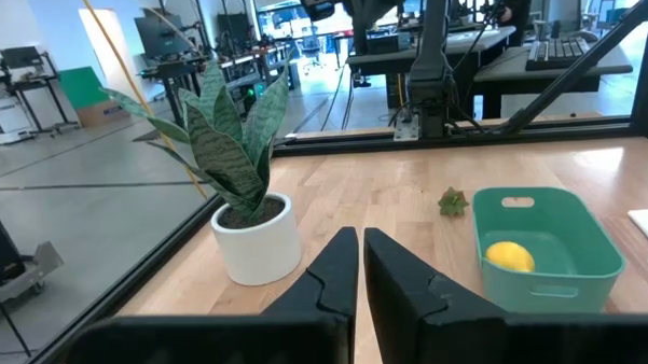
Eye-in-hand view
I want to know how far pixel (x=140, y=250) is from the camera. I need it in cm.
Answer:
212.2 cm.
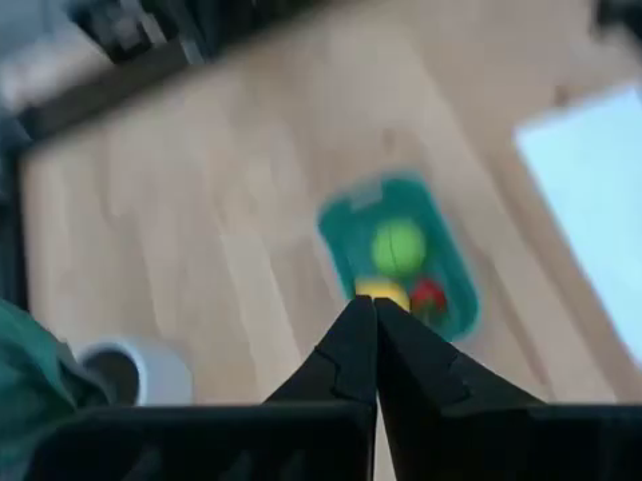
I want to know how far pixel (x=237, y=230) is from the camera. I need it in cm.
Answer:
46.7 cm.
